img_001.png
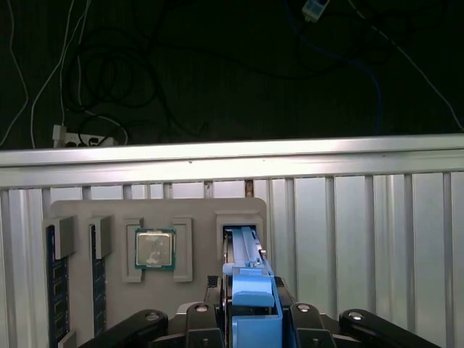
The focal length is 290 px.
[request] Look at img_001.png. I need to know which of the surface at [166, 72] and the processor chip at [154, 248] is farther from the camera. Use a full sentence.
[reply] Between the surface at [166, 72] and the processor chip at [154, 248], the one lying at greater depth is the surface at [166, 72].
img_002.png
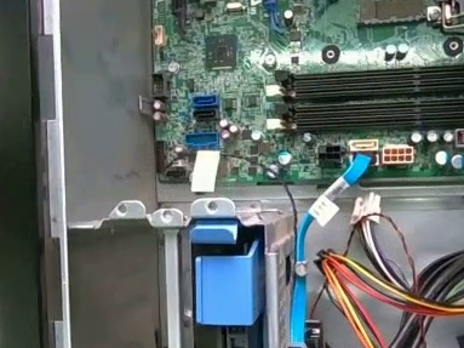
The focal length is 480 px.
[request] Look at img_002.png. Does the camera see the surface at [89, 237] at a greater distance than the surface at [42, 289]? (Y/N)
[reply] Y.
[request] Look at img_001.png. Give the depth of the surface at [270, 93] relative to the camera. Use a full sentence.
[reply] In camera coordinates, the surface at [270, 93] has a depth of 110.4 cm.
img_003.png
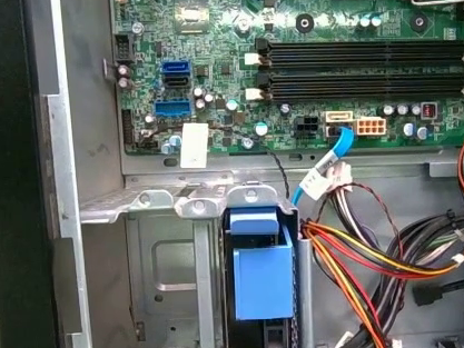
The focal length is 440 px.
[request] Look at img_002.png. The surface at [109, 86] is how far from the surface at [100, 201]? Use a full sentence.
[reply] Measured point to point, the surface at [100, 201] and the surface at [109, 86] are 6.7 cm apart.
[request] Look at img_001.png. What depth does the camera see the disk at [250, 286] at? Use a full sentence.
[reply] The distance from the camera to the disk at [250, 286] is 12.5 cm.
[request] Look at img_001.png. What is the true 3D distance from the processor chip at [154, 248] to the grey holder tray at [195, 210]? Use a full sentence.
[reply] The grey holder tray at [195, 210] lies at a distance from the processor chip at [154, 248] of about 5.1 cm.
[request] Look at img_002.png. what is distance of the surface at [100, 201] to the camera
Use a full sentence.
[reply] The estimated depth of the surface at [100, 201] from the camera is 26.5 cm.
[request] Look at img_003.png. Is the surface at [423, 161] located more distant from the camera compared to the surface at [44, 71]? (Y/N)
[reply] Y.
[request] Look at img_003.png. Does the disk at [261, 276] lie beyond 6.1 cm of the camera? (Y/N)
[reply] Y.
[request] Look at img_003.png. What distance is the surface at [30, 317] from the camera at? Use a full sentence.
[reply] The z-distance from the camera to the surface at [30, 317] is 13.8 cm.
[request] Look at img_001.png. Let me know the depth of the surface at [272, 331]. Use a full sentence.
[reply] The z-distance from the camera to the surface at [272, 331] is 10.9 cm.
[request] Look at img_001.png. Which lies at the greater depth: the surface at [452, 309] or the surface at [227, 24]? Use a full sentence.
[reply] Of the pair the surface at [452, 309] and the surface at [227, 24], the one farther out is the surface at [227, 24].
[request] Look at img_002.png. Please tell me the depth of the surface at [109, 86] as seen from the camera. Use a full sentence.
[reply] The z-distance from the camera to the surface at [109, 86] is 28.1 cm.
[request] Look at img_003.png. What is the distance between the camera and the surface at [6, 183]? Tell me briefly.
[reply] The depth of the surface at [6, 183] is 13.5 cm.
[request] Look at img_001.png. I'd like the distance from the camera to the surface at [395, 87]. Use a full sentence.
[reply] The camera is separated from the surface at [395, 87] by 111.4 cm.
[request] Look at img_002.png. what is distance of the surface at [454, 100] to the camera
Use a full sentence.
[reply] As far as I can tell, the surface at [454, 100] is 29.0 cm from the camera.
